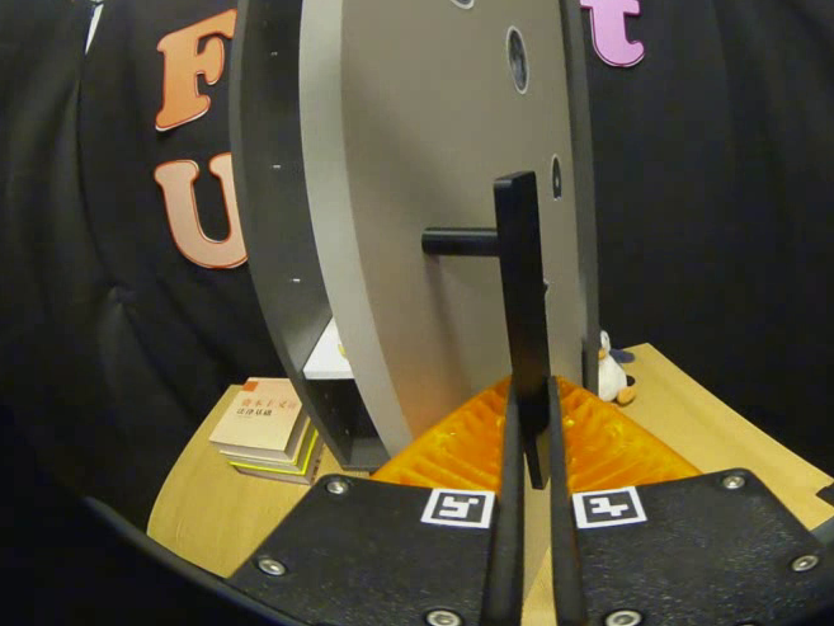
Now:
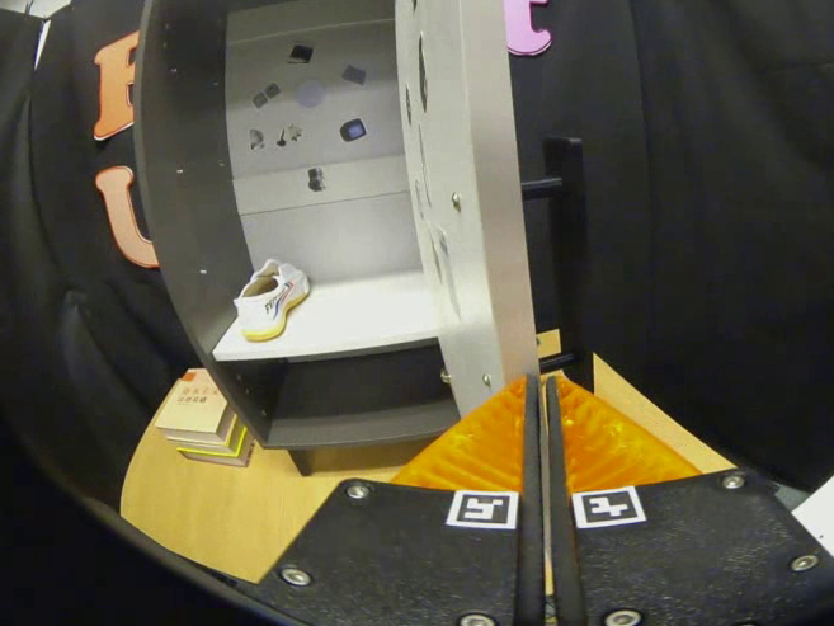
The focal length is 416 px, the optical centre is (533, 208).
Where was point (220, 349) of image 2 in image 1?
[311, 366]
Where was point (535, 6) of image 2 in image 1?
[628, 17]
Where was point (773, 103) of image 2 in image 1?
out of view
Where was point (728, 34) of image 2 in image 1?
[815, 53]
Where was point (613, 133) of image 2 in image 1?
[704, 149]
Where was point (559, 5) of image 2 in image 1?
[650, 17]
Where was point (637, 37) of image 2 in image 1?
[724, 52]
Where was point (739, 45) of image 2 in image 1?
[826, 63]
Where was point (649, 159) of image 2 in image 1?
[736, 175]
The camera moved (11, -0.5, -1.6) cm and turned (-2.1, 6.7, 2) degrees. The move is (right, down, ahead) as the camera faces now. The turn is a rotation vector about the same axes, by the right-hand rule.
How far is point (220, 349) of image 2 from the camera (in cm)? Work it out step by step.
Match in image 1: (311, 366)
Lens distortion: too large to triangulate
Depth by eye: about 39.4 cm
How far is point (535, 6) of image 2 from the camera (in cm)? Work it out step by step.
Match in image 1: (628, 17)
Lens distortion: too large to triangulate
Depth by eye: about 97.5 cm
